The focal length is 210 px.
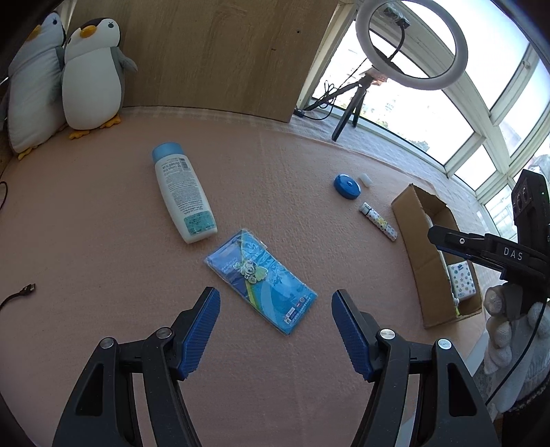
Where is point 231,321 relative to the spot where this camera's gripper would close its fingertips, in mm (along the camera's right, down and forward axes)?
(-41, 46, 51)

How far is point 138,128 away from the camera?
27.2cm

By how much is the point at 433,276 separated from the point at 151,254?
379mm

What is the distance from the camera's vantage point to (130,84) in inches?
10.22

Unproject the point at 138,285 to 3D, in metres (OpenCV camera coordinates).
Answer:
(-0.131, 0.048, 0.165)

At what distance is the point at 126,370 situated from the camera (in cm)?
5.5

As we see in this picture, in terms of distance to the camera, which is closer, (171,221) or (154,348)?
(154,348)

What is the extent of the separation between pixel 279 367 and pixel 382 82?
58.8 centimetres

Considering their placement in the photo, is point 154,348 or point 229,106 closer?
point 154,348

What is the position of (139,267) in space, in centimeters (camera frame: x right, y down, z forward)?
(-13.4, 3.2, 17.4)

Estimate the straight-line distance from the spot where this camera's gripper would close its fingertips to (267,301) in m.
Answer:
0.075

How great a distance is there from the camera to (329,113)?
54.0 centimetres

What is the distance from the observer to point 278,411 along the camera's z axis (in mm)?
145

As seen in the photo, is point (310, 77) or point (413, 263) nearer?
point (413, 263)

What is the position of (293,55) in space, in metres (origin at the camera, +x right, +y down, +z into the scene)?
(0.033, -0.350, 0.302)

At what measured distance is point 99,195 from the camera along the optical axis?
0.626ft

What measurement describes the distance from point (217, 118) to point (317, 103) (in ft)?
0.909

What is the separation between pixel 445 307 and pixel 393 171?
15.30 inches

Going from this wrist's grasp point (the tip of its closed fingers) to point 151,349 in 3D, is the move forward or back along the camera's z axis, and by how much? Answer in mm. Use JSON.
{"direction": "back", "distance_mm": 71}

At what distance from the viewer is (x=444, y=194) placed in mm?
630

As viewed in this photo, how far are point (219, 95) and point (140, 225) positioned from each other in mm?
305

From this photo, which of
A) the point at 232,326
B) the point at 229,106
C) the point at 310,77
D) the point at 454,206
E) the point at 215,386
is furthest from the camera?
the point at 454,206

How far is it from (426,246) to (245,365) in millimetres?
313

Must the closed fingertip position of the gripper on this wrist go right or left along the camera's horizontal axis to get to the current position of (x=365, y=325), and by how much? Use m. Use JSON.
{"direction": "right", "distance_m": 0.038}

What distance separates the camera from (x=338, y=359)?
0.191m

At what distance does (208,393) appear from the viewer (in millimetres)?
138

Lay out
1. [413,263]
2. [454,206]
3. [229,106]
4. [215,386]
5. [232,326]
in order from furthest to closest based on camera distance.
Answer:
[454,206] > [229,106] > [413,263] > [232,326] > [215,386]
